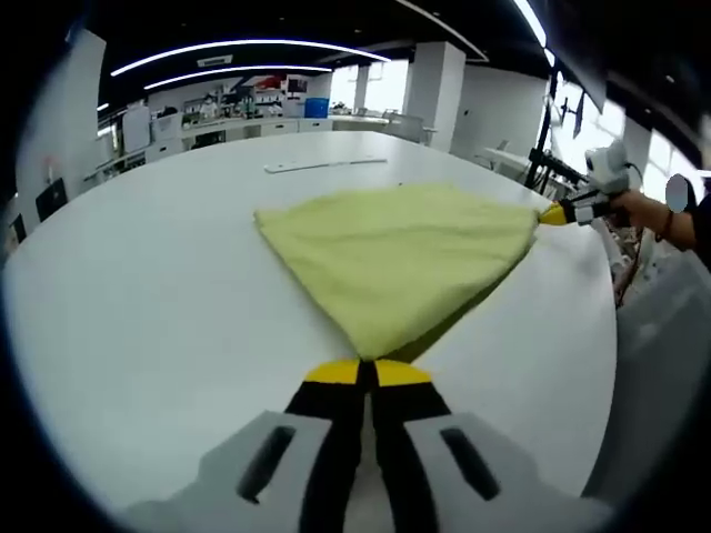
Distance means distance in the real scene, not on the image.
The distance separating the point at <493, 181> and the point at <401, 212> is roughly 0.475 m.
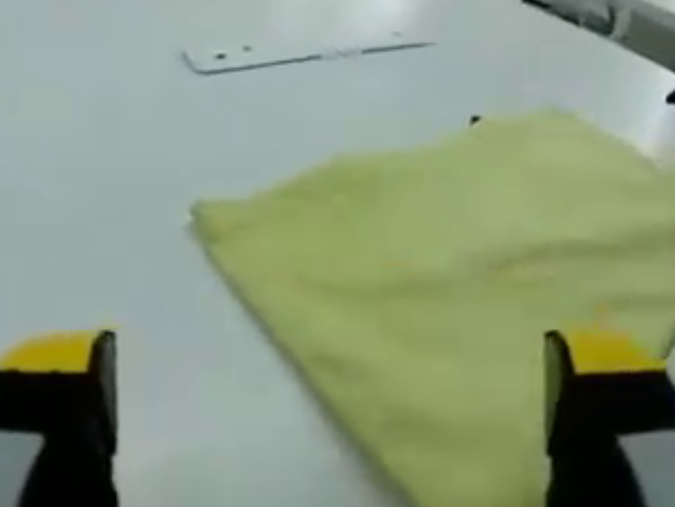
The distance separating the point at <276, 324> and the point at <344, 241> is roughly 0.064 m.
